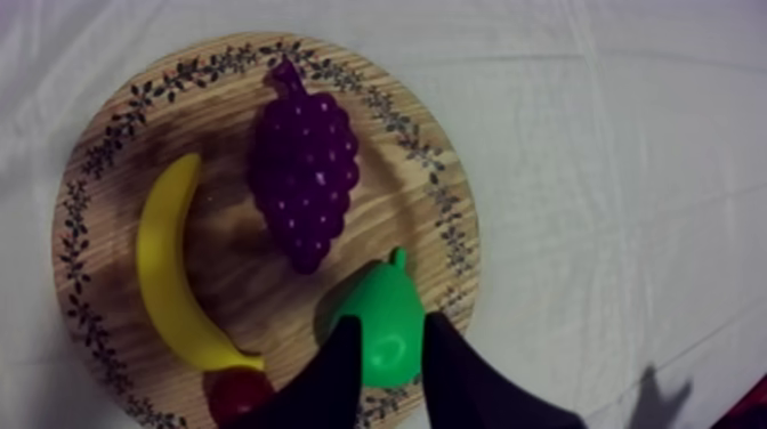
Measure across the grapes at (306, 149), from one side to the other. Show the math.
True size ≈ 10.6 cm
Edges: (278, 246), (324, 92)
Apparent size = √((324 − 278)² + (246 − 92)²) = 161 px
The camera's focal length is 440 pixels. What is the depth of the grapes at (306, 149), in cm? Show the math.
Depth = focal length × true size ÷ apparent size = 440 × 10.6 ÷ 161 = 29.0 cm
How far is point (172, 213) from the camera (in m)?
0.273
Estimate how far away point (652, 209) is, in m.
0.403
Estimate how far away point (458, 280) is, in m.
0.337
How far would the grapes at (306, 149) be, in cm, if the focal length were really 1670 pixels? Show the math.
Depth = focal length × true size ÷ apparent size = 1670 × 10.6 ÷ 161 = 110.0 cm
